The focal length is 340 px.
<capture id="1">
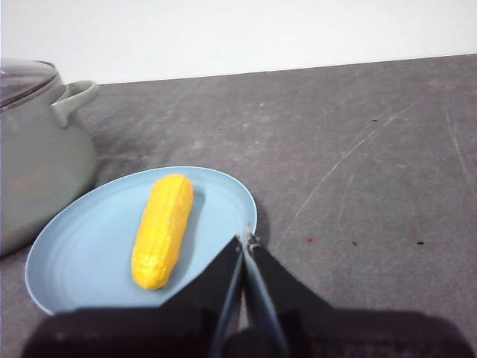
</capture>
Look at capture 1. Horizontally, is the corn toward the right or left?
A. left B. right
A.

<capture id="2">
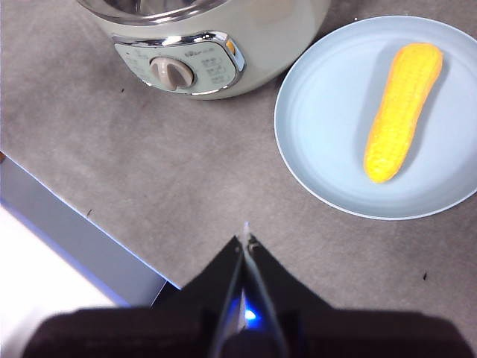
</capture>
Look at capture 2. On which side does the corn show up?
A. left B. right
B.

